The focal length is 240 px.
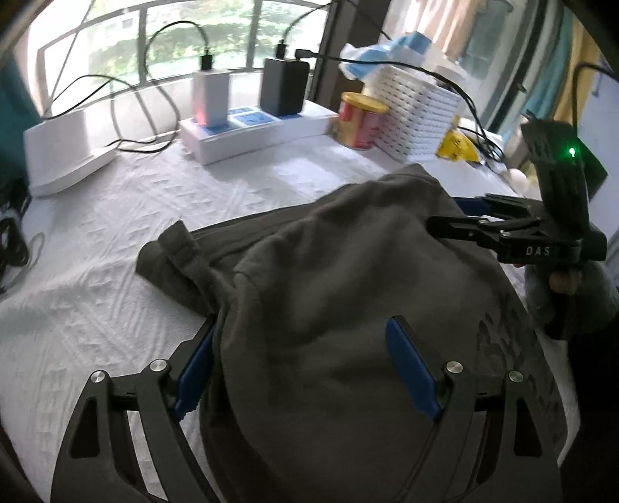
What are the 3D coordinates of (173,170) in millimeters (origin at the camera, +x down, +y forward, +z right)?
(-75, 181, -120)

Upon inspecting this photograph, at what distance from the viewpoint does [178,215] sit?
15.3 centimetres

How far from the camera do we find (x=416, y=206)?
7.17 inches

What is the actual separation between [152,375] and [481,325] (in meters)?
0.191

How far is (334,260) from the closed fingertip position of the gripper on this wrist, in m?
0.037

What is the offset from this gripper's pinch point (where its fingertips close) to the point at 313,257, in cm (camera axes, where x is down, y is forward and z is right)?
(-3.2, 1.1, 0.5)

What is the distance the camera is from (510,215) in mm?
167

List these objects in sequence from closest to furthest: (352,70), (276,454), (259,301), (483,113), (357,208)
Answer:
(276,454) < (259,301) < (357,208) < (352,70) < (483,113)

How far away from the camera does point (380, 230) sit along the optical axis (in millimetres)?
160

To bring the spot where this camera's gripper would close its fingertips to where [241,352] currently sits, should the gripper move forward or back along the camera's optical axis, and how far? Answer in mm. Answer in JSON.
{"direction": "back", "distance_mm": 37}

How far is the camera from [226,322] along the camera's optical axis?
10.1 centimetres

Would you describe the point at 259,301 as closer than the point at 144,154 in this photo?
Yes

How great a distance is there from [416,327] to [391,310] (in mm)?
18

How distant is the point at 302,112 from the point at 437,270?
22.0 cm

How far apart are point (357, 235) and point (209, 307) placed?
10.2 cm

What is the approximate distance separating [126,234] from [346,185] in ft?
0.573

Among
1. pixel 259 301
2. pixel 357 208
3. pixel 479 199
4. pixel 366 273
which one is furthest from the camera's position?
pixel 479 199

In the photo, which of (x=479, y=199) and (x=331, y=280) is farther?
(x=479, y=199)

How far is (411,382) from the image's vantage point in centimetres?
7.7

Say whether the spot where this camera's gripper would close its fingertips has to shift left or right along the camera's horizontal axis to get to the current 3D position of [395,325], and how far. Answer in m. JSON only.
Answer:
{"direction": "right", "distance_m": 0.041}

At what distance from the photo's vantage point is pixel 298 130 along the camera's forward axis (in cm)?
23.9

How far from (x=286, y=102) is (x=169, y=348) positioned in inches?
9.47

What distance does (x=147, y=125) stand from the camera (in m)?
0.221

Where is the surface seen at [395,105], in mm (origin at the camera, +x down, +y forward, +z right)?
(-176, 229, 105)

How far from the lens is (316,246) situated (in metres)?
0.145

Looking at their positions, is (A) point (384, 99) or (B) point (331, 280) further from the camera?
(A) point (384, 99)

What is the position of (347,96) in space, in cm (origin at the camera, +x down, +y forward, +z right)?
(-17.9, 22.6, 4.6)
